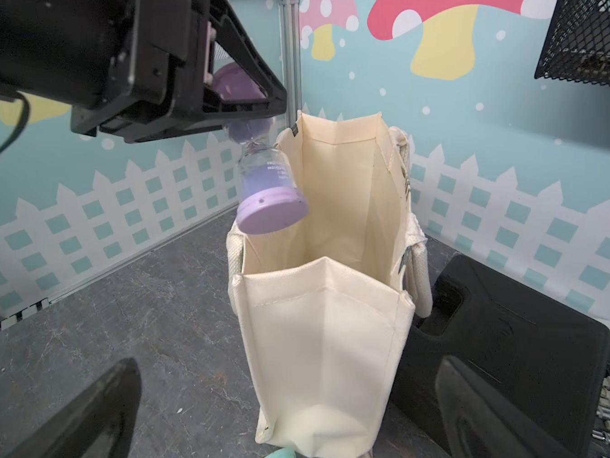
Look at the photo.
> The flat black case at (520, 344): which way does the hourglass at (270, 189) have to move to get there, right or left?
right
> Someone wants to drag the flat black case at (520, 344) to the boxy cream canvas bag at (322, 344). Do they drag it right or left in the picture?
left
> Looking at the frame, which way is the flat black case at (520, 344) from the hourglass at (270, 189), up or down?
down
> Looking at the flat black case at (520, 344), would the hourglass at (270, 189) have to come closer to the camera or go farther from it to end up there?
farther
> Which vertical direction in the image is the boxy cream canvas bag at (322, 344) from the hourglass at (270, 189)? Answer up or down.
down
